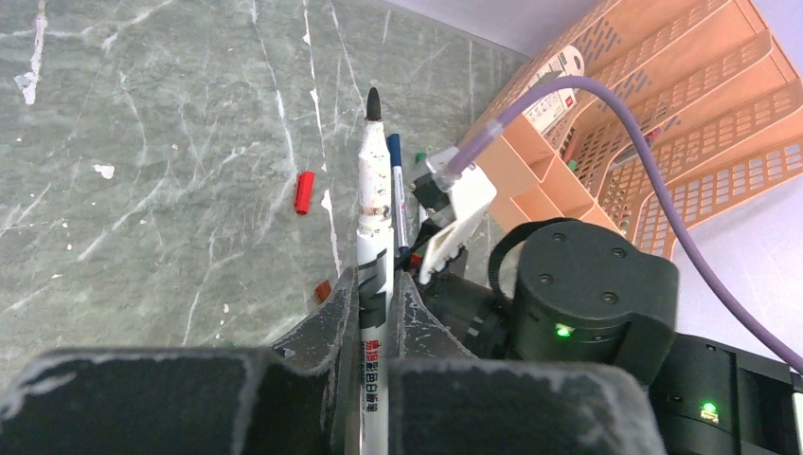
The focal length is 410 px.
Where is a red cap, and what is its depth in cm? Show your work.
Pixel: (305, 180)
Edge pixels: (299, 214), (307, 171)
Apparent span = √((307 − 299)² + (214 − 171)²) = 44 px
Physical span ≈ 4.3 cm
Distance = focal length × physical span / apparent span = 410 × 4.3 / 44 = 40.1 cm
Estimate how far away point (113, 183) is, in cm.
30.3
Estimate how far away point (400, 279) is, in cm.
12.6
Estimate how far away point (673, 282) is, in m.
0.175
